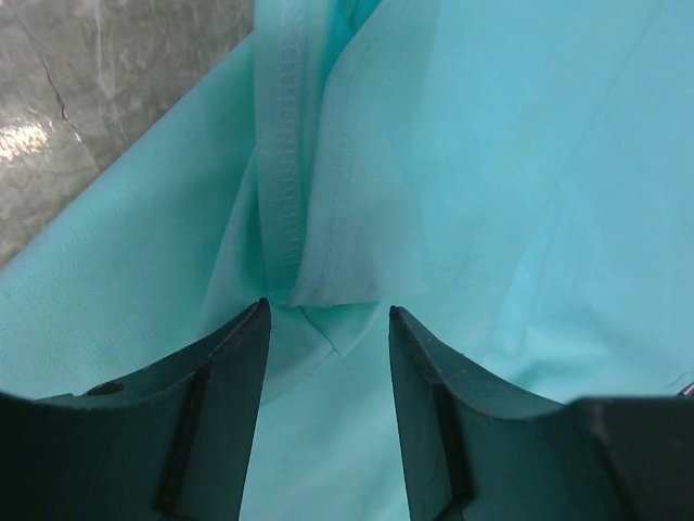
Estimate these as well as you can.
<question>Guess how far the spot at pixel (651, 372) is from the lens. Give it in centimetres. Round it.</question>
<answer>36 cm</answer>
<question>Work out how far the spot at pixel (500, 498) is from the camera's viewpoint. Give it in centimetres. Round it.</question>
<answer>5 cm</answer>
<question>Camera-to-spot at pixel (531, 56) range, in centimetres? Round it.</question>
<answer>21 cm</answer>
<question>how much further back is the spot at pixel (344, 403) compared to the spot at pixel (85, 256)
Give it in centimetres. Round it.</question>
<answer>7 cm</answer>
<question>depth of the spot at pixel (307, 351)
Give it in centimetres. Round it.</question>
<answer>18 cm</answer>
